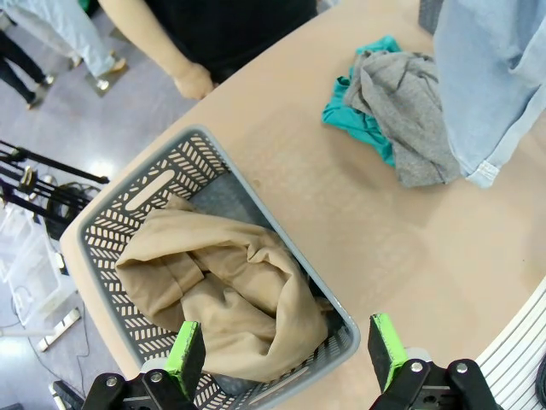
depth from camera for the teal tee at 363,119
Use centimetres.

About 40.1 centimetres

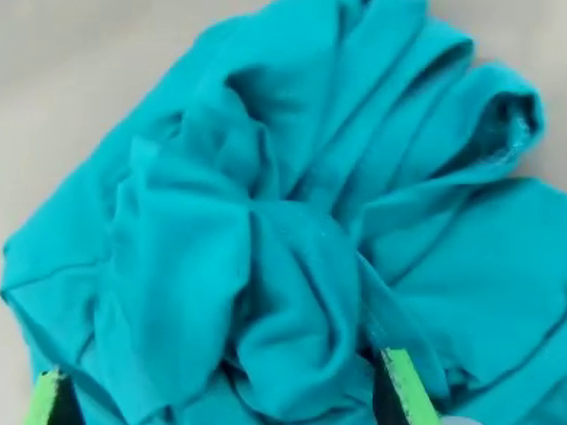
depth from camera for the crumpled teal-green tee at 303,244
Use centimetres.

About 11.9 centimetres

